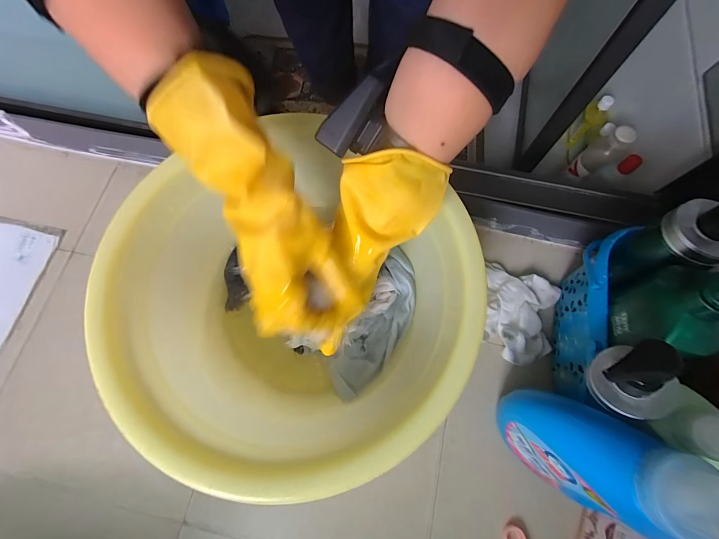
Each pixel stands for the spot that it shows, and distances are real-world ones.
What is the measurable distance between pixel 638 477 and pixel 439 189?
0.26 meters

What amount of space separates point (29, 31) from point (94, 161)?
659 mm

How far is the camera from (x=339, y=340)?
0.33 meters

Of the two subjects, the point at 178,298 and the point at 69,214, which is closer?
the point at 178,298

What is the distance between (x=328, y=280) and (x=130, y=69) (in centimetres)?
21.3

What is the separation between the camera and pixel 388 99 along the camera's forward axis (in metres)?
0.27

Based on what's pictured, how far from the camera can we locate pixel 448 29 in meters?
0.22

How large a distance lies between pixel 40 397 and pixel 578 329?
0.72 meters

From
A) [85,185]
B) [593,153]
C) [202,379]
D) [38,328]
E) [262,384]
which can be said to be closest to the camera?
[202,379]

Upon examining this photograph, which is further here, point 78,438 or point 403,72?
point 78,438

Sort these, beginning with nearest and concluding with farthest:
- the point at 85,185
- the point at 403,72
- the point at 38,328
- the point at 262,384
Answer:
the point at 403,72 < the point at 262,384 < the point at 38,328 < the point at 85,185

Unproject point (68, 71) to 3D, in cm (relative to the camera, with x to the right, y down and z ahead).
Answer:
(-83.1, -56.5, 92.2)

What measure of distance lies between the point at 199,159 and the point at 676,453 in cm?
42.1

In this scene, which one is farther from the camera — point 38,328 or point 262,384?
point 38,328

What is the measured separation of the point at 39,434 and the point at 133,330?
0.892 ft

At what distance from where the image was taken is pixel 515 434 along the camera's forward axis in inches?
14.47

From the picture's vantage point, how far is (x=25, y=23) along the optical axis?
82.9 cm

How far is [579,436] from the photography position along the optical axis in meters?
0.29

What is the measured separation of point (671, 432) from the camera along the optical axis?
0.899 feet

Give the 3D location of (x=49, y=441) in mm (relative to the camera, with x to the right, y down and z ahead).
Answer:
(-418, 232, 436)

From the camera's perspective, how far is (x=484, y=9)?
0.20m

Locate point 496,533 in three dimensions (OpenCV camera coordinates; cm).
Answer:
(16.5, 31.9, 39.1)

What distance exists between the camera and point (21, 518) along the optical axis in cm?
41.4
